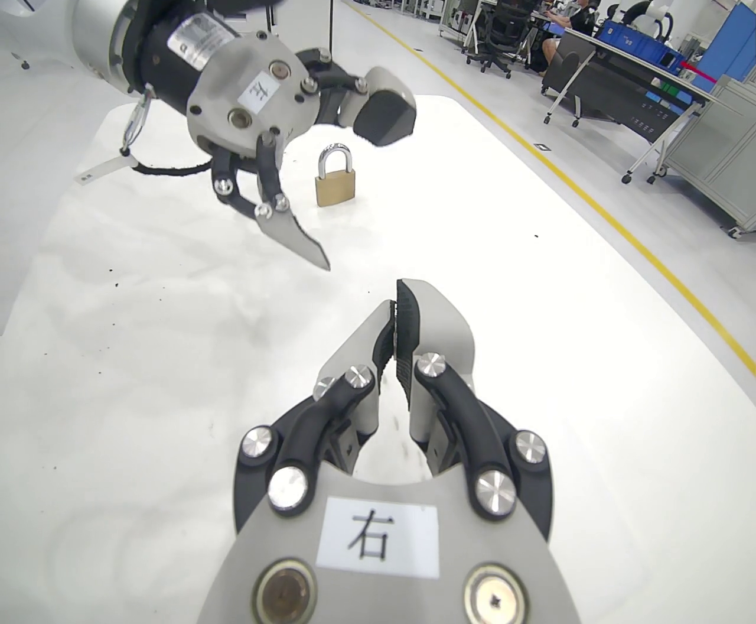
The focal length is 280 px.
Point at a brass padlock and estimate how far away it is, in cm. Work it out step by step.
Location: (335, 180)
Edge pixels: (335, 142), (335, 204)
Size in the image = 204 − 142 = 62 px
Actual size ≈ 6.2 cm
Depth = focal length × actual size / size in the image = 280 × 6.2 / 62 = 28.0 cm
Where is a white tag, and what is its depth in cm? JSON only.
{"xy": [100, 172], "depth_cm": 30.0}
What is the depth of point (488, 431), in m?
0.071
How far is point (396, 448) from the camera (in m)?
0.170
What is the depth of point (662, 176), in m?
2.296
